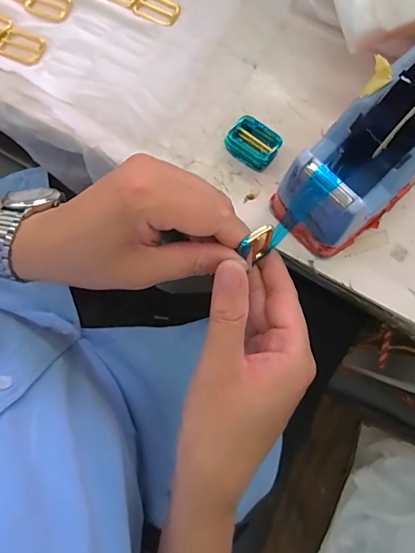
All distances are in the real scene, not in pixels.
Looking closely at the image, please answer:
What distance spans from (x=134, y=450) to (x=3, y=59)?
1.292 feet

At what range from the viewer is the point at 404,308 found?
335mm

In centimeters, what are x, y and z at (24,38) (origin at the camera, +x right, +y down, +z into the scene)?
(-18.6, -24.3, 39.8)

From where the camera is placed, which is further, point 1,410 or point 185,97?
point 185,97

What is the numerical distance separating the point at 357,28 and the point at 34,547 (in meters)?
0.40

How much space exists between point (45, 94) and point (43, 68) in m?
0.03

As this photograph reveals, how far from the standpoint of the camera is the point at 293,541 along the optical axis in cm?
77.3

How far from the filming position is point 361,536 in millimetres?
690

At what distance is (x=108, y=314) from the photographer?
0.45 meters

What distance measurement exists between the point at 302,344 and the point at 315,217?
0.10m

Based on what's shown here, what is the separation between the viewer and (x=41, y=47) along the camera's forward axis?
39.6cm

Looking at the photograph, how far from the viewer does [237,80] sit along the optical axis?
372 mm

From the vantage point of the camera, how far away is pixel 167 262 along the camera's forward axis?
0.26 m

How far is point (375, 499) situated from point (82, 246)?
0.67 metres

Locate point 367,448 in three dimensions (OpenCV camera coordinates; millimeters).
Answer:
(282, 296, 743)

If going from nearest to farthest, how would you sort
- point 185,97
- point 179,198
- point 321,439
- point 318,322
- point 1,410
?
point 179,198 < point 1,410 < point 185,97 < point 318,322 < point 321,439

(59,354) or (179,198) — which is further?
(59,354)

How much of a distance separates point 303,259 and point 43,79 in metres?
0.30

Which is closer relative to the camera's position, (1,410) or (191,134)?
(1,410)

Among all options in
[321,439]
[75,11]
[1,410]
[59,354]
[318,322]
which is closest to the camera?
[1,410]

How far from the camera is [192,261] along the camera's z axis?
0.26m

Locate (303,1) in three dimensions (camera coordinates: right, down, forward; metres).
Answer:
(0.093, -0.267, 0.359)

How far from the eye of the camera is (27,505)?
0.24m
